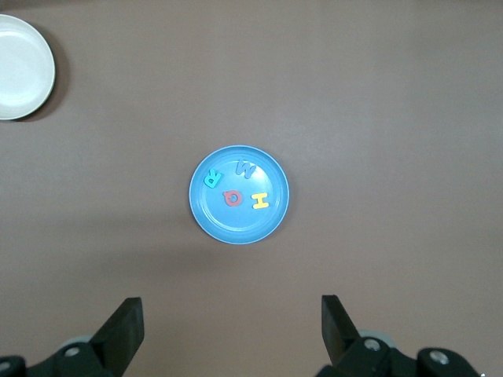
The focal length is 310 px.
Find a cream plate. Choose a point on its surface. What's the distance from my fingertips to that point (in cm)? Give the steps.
Where the fingertips would meet: pixel (233, 300), depth ≈ 16.4 cm
Cream plate: pixel (23, 67), depth ≈ 60.1 cm
Ahead = object depth − fingertip depth = 60.1 − 16.4 = 43.7 cm
Right of the fingertips ≈ -44.6 cm
Down from the fingertips ≈ -30.4 cm
Distance = √(ahead² + right² + down²) = √(43.7² + (-44.6)² + (-30.4)²) = 69.4 cm
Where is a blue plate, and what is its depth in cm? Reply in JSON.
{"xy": [238, 195], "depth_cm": 61.9}
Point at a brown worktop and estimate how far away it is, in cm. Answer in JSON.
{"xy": [392, 118], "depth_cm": 62.3}
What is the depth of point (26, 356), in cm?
64.0
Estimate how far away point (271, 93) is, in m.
0.617
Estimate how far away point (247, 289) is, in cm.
63.8
